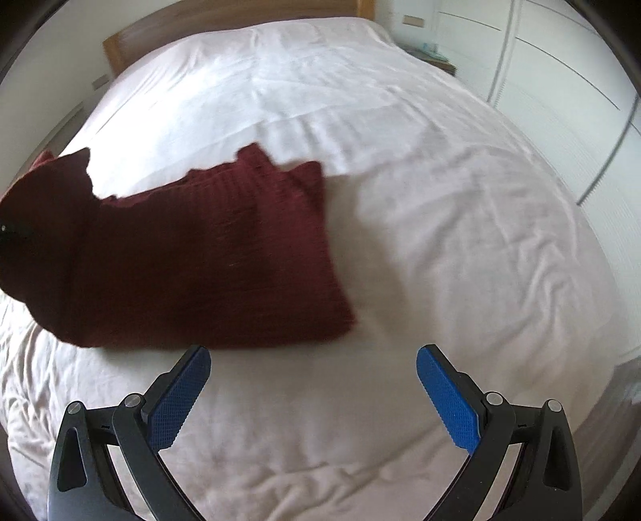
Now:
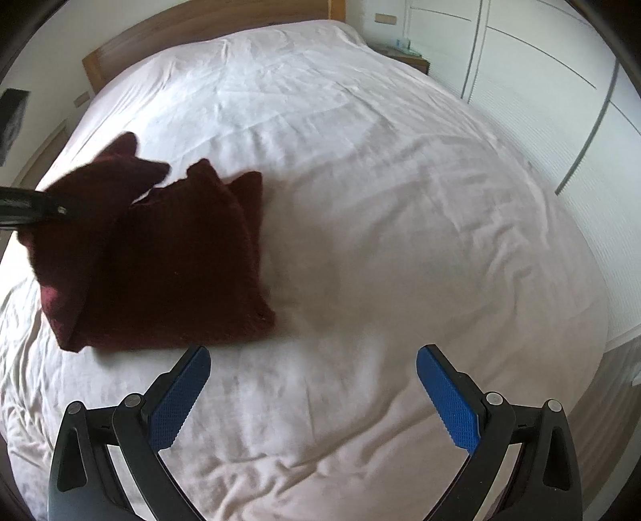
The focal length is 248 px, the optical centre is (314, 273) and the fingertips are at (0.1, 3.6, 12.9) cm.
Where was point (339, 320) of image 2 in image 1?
[409, 324]
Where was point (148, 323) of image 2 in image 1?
[194, 320]
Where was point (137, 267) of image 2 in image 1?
[181, 254]
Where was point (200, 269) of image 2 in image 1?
[265, 262]
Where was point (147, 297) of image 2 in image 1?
[193, 290]
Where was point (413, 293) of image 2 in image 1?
[472, 300]
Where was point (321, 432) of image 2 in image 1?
[387, 435]
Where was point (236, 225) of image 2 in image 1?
[304, 214]
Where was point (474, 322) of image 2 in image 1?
[521, 329]
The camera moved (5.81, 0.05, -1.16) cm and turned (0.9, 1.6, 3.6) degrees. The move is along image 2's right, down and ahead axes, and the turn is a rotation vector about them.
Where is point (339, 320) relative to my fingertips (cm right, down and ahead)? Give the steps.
Same point in image 1: (409, 324)
Lens distortion: too large to triangulate
Depth ≈ 21.5 cm
Right of the camera = (x − centre x) × depth ÷ focal length = (339 − 314) × 21.5 ÷ 248 = 2.2 cm
Down from the camera = (y − centre y) × depth ÷ focal length = (320 − 273) × 21.5 ÷ 248 = 4.1 cm
From the fingertips = (right, down, depth) − fingertips = (2.2, 4.1, 21.5) − (0.1, 3.6, 12.9) = (2.1, 0.5, 8.6) cm
Between the fingers? no
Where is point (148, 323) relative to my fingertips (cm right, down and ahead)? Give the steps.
Same point in image 1: (194, 320)
Lens distortion: too large to triangulate
Depth ≈ 20.0 cm
Right of the camera ≈ -16.3 cm
Down from the camera ≈ 4.9 cm
From the fingertips = (right, down, depth) − fingertips = (-16.3, 4.9, 20.0) − (0.1, 3.6, 12.9) = (-16.4, 1.3, 7.1) cm
Between the fingers? no
